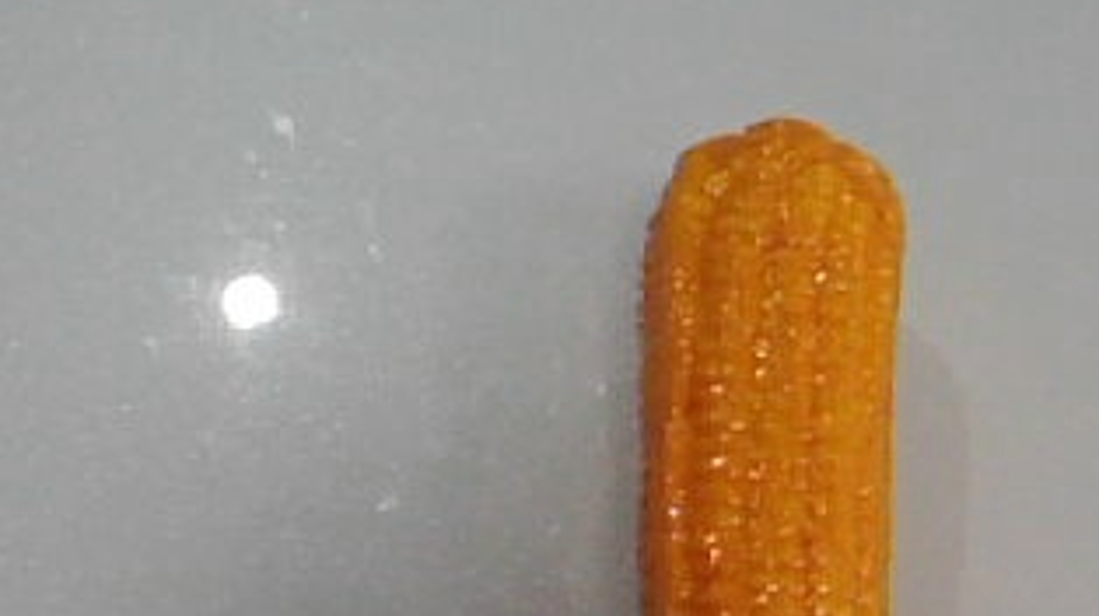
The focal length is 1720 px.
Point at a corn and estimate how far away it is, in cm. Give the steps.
Pixel: (775, 253)
Edge pixels: (642, 519), (890, 523)
Size in pixels = sqrt((890 - 642)**2 + (523 - 519)**2) = 248 px
Real size ~ 3.9 cm
Distance = focal length * real size / size in pixels = 1720 * 3.9 / 248 = 27.0 cm
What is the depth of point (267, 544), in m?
0.32
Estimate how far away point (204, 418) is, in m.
0.33
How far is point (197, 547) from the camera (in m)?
0.32
